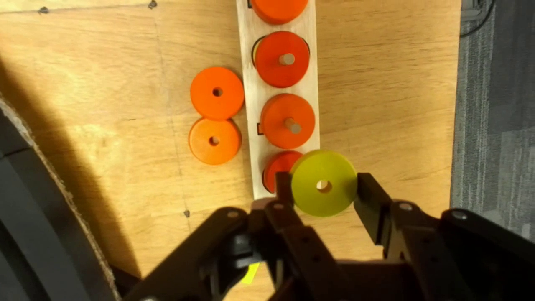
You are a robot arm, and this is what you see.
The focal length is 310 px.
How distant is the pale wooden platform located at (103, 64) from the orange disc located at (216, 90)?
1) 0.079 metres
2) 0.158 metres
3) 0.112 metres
1
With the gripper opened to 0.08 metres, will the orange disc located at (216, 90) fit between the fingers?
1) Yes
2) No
1
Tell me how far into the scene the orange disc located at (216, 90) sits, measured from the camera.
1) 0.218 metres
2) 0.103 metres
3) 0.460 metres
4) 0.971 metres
1
